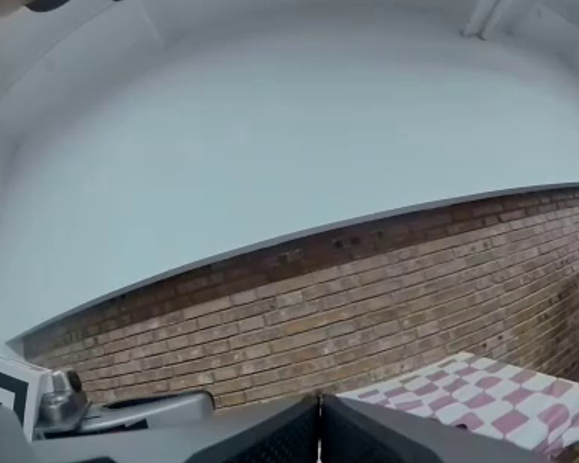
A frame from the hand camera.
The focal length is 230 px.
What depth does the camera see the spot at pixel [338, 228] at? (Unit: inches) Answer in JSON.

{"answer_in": 38.5}

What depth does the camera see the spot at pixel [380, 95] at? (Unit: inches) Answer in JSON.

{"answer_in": 40.4}

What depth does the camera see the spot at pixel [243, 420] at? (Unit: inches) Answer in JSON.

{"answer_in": 2.6}

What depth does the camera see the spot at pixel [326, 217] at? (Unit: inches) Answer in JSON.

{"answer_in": 33.6}

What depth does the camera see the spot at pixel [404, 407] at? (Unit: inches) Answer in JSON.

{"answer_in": 19.3}

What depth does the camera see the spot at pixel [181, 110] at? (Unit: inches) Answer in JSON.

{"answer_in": 43.2}

